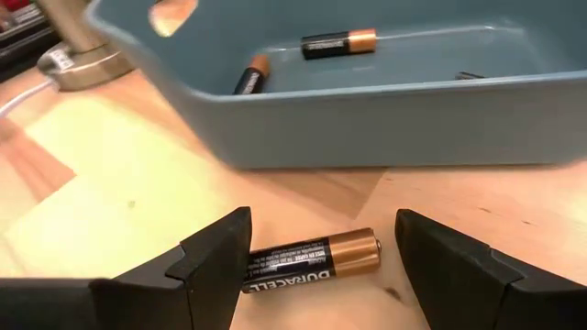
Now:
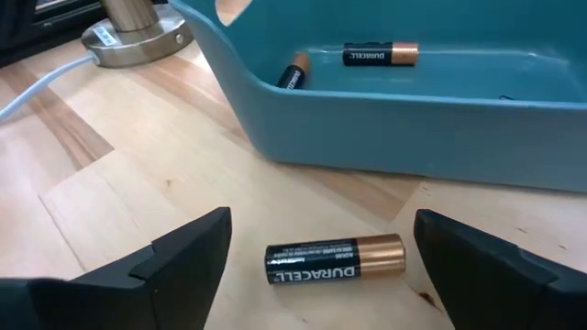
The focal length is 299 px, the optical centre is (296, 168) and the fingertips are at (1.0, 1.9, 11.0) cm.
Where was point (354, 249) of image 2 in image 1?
[326, 249]
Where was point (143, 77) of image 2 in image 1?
[106, 97]
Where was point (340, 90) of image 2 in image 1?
[299, 88]
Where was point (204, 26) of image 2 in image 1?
[125, 44]
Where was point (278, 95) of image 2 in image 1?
[227, 104]
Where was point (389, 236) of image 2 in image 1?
[362, 232]
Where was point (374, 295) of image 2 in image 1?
[344, 297]
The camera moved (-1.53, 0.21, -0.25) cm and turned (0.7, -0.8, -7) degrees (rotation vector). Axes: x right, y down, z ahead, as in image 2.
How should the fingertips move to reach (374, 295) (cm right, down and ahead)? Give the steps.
Match in image 1: (344, 297)
Lens distortion: small
With the camera's turn undone = (344, 297) rotated by (-0.7, 0.8, 7) degrees = (332, 307)
Parallax in x = 332 - 374 = -42 px
Pixels from centre = 332 - 296 = 36 px
Depth = (focal length · move right - pixels from centre · move ahead) / parallax = (299 · (-1.53) - 36 · (-0.25)) / (-42) = (-457.47 - (-9)) / (-42) = -448.47 / (-42) = 10.7 cm
Right of the camera = (x - centre x) · depth / focal length = (374 - 296) · 10.7 / 299 = 2.8 cm
Down from the camera = (y - centre y) · depth / focal length = (295 - 168) · 10.7 / 299 = 4.5 cm
From the fingertips = (right, down, depth) - fingertips = (2.8, 4.5, 10.7) - (1.0, 1.9, 11.0) = (1.8, 2.6, -0.3) cm
Between the fingers? no
